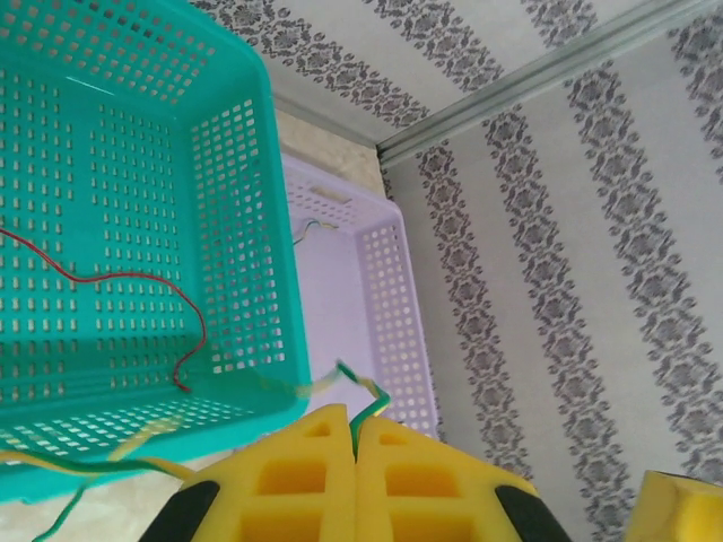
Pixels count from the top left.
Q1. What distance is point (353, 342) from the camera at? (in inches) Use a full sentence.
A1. The photo places point (353, 342) at a depth of 23.2 in.

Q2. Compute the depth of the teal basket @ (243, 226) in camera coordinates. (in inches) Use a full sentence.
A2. From where the picture was taken, the teal basket @ (243, 226) is about 16.0 in away.

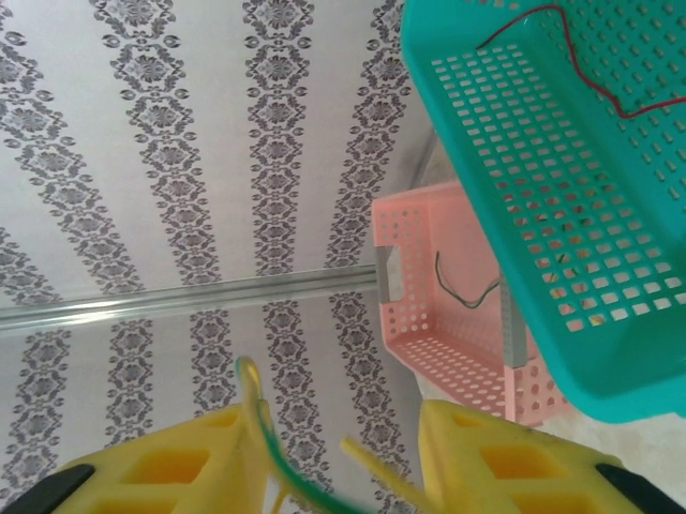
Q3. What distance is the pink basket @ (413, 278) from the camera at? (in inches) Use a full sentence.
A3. The photo places the pink basket @ (413, 278) at a depth of 23.4 in.

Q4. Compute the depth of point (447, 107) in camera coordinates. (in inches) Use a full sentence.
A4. From where the picture was taken, point (447, 107) is about 13.0 in away.

